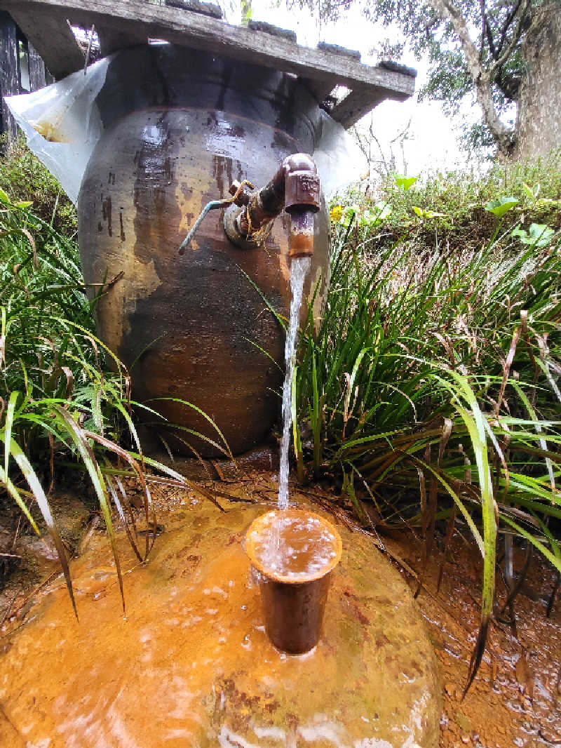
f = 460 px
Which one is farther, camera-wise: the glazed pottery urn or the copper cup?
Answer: the glazed pottery urn
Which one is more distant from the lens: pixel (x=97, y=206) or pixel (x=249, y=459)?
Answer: pixel (x=249, y=459)
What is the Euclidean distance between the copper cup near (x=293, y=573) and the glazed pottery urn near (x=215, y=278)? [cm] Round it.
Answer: 44cm
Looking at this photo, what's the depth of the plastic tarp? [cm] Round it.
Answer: 78cm
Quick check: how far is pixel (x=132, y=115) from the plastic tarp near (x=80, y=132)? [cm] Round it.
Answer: 13cm
